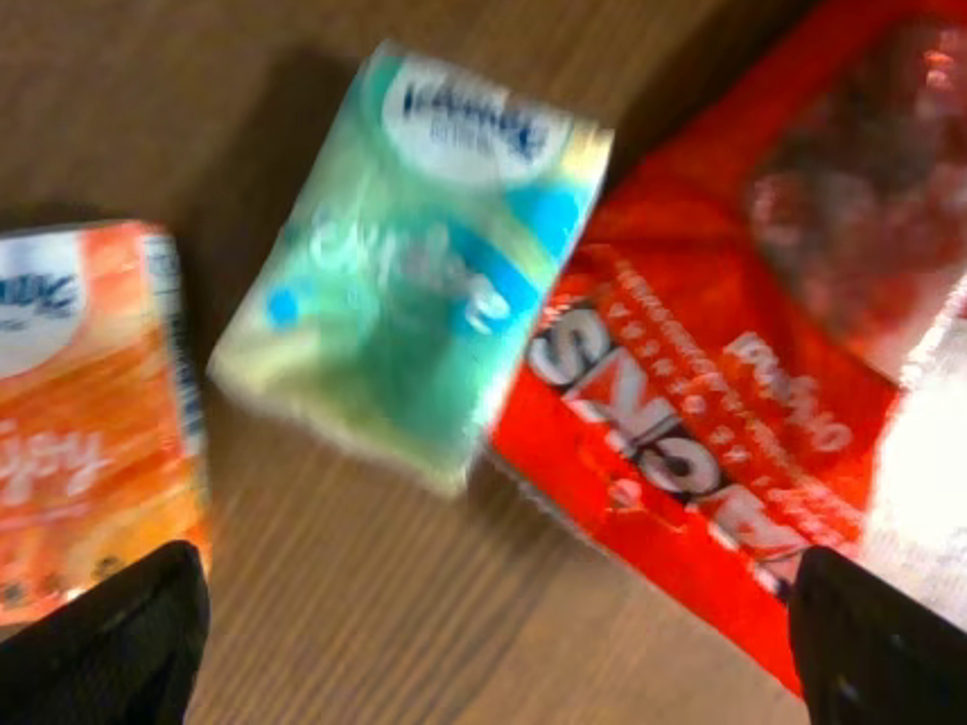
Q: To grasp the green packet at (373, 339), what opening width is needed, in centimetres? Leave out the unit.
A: 5.2
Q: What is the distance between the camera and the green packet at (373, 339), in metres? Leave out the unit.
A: 0.138
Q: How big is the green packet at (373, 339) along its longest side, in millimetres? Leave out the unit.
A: 75
